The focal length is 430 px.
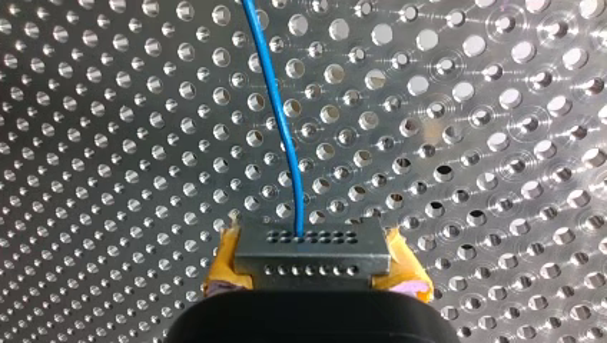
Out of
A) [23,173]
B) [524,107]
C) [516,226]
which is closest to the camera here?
[524,107]

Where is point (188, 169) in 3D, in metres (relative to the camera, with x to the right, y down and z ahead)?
(-0.069, -0.008, 0.255)

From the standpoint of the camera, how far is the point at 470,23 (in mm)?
185

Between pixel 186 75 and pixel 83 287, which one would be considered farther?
pixel 83 287

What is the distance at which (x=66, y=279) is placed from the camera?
0.325 meters

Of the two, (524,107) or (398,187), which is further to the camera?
(398,187)

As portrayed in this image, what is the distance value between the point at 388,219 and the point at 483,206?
0.047m

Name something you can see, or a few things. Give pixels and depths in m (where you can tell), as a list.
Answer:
- thin blue cable [281,122]
- grey connector [312,243]: 0.118 m

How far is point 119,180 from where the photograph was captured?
27.4cm

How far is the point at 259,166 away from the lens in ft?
0.791

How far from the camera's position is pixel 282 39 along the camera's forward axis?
0.211 m

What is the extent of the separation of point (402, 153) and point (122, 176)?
174mm

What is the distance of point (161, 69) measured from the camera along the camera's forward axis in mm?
236

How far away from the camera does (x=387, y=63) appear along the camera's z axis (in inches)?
7.91

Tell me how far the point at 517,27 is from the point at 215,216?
0.610 feet

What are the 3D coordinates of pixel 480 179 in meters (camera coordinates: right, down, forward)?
(0.084, -0.002, 0.209)

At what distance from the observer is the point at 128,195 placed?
0.906 feet

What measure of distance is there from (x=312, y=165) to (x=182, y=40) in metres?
0.094
